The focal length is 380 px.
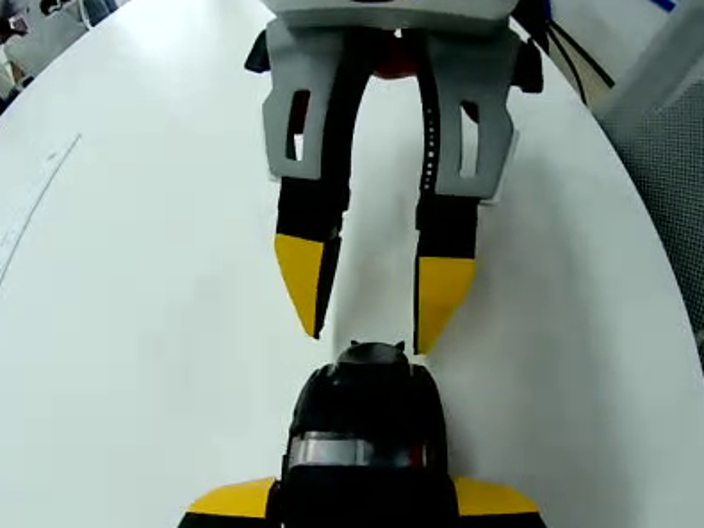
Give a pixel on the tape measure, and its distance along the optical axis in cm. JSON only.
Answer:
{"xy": [364, 475], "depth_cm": 7.7}

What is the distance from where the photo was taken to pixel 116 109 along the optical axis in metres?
0.384

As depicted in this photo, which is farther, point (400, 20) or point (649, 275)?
point (649, 275)

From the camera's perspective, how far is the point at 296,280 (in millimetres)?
154

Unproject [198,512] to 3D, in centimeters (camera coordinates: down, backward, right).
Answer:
(6.1, -7.4, -4.0)

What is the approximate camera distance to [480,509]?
0.076 metres

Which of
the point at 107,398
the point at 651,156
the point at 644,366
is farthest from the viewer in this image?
the point at 651,156

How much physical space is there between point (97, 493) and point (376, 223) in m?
0.232

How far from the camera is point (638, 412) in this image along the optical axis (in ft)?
0.472

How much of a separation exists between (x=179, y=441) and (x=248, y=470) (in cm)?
4.2

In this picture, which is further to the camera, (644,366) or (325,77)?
(644,366)

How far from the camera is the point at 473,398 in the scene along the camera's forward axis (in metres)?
0.162

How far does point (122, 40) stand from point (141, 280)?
2.540ft

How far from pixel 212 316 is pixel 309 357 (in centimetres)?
6.3

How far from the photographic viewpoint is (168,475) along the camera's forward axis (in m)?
0.153

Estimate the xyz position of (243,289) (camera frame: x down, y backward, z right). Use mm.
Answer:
(14, -208, -62)

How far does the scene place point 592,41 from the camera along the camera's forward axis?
1.818 meters

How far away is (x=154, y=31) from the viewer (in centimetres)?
59.2
